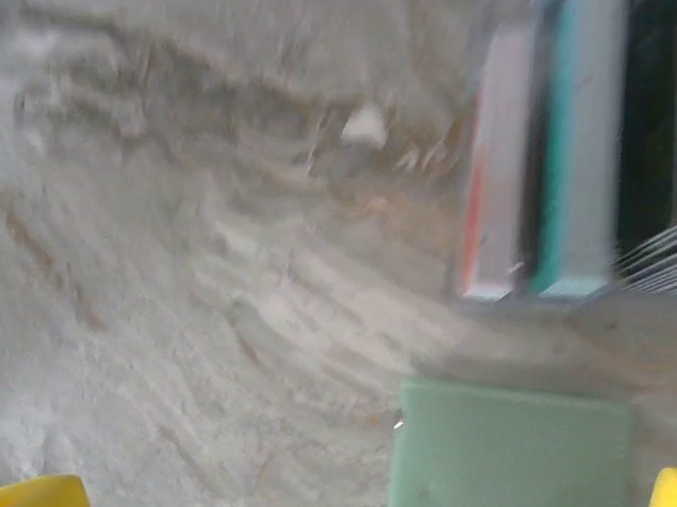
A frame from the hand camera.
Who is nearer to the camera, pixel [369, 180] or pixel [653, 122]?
pixel [653, 122]
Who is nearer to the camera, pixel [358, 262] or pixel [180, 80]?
pixel [358, 262]
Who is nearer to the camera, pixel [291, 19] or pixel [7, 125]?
pixel [291, 19]
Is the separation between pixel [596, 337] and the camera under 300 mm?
yes
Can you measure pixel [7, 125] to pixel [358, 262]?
242 mm
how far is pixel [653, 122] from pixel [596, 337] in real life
98 mm
